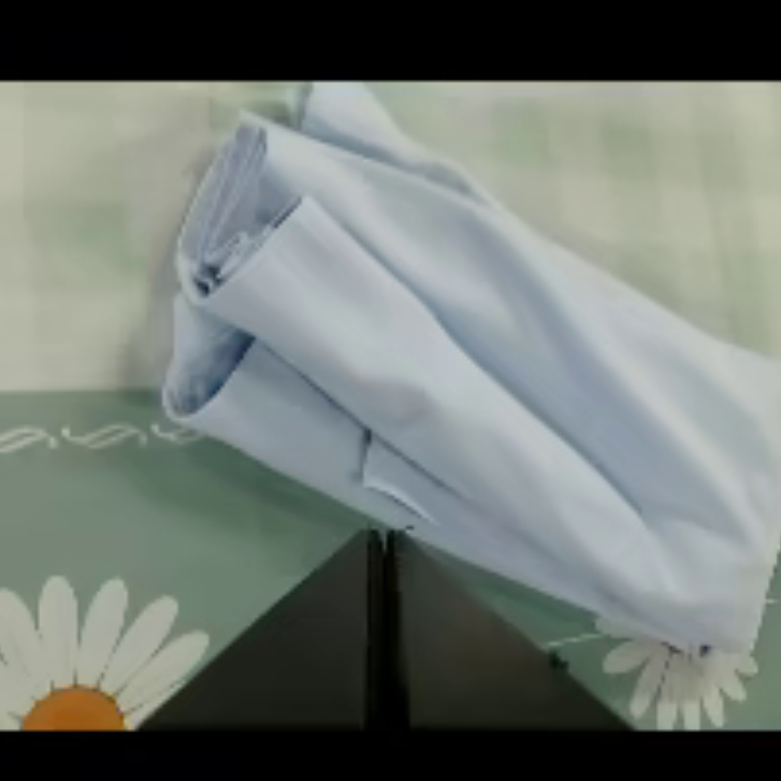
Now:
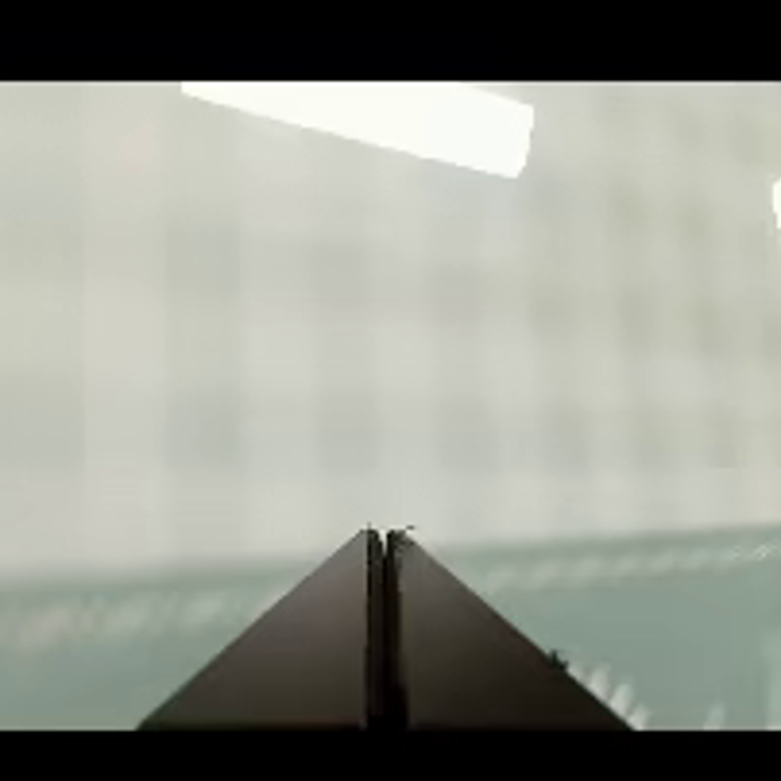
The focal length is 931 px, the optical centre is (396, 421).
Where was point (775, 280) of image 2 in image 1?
out of view
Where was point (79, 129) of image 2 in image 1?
out of view
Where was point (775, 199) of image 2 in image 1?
out of view
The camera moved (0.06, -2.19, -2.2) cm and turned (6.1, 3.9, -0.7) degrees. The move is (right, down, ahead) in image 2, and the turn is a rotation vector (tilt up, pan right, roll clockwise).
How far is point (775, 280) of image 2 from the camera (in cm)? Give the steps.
Match in image 1: out of view, so can't triangulate
Depth by eye ≈ 68.7 cm
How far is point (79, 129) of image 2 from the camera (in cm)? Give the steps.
Match in image 1: out of view, so can't triangulate
Depth by eye ≈ 40.2 cm
